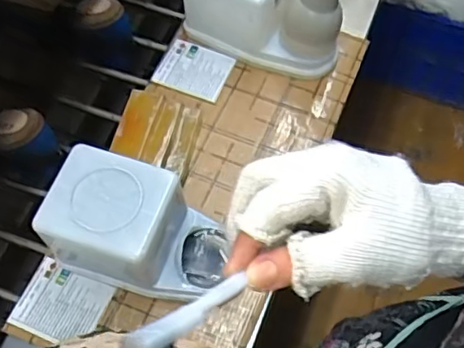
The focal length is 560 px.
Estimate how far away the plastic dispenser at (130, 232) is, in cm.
55.0
